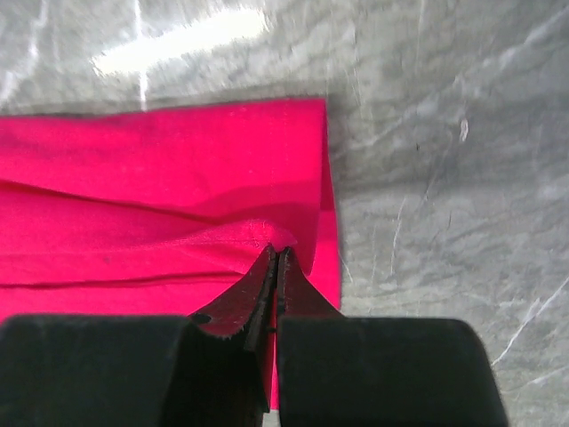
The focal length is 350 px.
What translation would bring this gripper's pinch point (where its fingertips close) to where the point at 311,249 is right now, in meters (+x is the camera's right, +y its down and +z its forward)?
(0.016, 0.001, 0.036)

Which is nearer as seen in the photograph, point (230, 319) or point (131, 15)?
point (230, 319)

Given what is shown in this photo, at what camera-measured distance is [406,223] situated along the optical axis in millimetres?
184

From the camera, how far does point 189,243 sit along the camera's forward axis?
0.196 m

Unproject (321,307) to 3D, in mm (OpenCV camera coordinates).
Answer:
(7, 23, 84)

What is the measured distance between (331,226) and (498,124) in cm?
9.1

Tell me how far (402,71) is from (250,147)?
7.8cm

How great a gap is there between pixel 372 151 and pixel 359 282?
80 millimetres

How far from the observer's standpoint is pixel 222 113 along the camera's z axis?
169 millimetres

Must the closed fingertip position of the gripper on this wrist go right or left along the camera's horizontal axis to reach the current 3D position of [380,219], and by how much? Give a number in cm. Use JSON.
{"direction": "right", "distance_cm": 5.2}

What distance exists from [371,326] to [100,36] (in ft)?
0.626

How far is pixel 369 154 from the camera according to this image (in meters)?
0.170

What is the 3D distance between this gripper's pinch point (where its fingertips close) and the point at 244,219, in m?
0.044

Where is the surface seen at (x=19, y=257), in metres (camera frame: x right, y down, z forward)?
(-0.180, 0.030, 0.228)

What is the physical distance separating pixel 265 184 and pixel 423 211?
0.270 feet

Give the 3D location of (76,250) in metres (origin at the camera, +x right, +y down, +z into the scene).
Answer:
(-0.132, 0.024, 0.213)

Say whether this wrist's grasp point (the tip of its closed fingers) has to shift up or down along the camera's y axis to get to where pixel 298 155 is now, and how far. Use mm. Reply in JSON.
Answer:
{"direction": "up", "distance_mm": 46}

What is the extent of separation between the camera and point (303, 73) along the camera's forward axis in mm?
158

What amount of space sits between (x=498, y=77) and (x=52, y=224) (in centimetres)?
24.7

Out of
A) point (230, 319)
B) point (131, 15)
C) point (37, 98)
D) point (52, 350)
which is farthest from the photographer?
point (37, 98)

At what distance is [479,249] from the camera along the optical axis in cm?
18.4

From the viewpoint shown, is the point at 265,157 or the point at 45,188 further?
the point at 45,188

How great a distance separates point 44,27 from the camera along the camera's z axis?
16.8 cm

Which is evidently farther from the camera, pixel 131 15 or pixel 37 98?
pixel 37 98

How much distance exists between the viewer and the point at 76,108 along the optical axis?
18.5 cm

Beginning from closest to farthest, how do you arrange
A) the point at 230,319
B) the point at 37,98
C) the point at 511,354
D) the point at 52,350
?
the point at 52,350 < the point at 230,319 < the point at 37,98 < the point at 511,354

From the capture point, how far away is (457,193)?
17.2 cm
